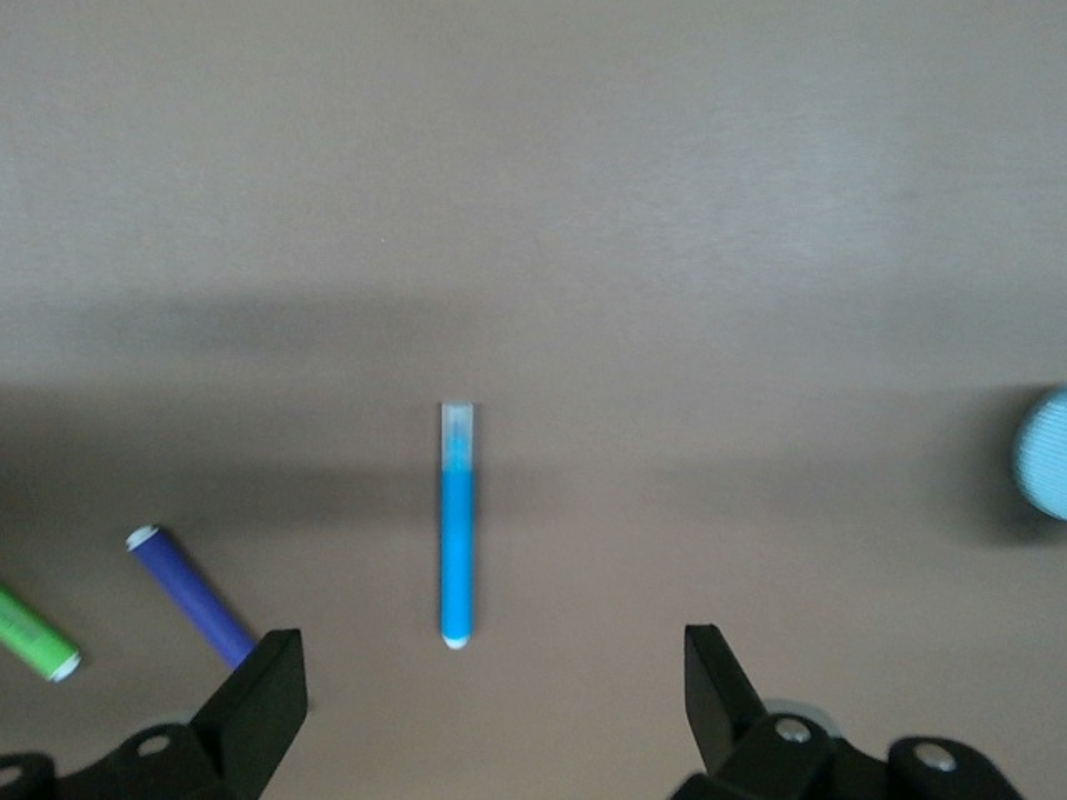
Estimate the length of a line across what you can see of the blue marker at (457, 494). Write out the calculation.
True size: about 13.6 cm
Edge pixels: (455, 649), (459, 402)
Size in pixels = sqrt((459 - 455)^2 + (649 - 402)^2) = 247 px
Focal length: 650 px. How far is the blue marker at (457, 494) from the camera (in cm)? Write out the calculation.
Depth = focal length * true size / size in pixels = 650 * 13.6 / 247 = 35.8 cm
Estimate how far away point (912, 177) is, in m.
0.315
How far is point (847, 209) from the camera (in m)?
0.317
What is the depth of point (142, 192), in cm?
30.1
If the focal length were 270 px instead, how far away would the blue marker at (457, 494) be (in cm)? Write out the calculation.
Depth = focal length * true size / size in pixels = 270 * 13.6 / 247 = 14.9 cm
